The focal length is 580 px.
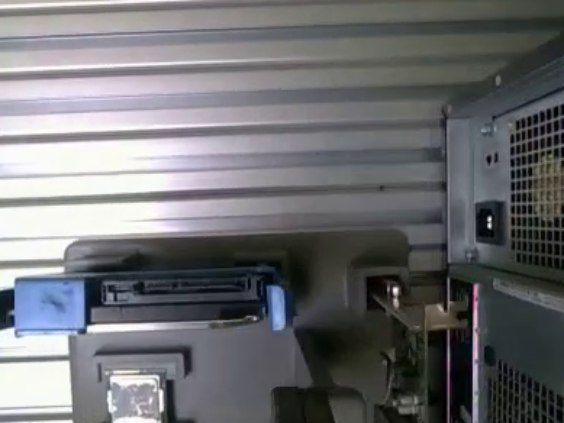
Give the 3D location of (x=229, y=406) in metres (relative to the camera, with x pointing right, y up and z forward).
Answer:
(-0.033, -0.124, 0.355)

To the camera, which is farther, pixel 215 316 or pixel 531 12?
pixel 531 12

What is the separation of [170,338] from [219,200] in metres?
0.092

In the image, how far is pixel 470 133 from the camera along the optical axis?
0.357 m

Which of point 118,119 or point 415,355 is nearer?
point 415,355

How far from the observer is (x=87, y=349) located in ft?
1.152

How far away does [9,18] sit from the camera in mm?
360

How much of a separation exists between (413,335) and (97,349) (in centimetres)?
19.3

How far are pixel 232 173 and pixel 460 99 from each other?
14.3 centimetres

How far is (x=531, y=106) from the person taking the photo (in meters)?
0.283

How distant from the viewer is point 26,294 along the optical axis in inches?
8.00

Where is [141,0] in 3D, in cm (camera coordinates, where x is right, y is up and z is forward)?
(-8.8, 13.2, 36.3)

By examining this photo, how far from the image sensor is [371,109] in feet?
1.212

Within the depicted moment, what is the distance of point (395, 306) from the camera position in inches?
11.57

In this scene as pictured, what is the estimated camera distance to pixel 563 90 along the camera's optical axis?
255mm

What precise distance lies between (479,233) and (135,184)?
212 millimetres

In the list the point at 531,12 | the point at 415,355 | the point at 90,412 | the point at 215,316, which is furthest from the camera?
the point at 531,12

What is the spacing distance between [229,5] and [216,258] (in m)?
0.159

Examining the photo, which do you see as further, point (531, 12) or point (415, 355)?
point (531, 12)

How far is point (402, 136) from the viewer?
1.214ft

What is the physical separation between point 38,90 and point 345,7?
0.200 metres

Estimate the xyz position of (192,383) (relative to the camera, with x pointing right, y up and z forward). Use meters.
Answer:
(-0.057, -0.109, 0.354)

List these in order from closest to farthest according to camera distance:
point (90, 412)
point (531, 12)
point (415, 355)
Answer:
point (415, 355), point (90, 412), point (531, 12)
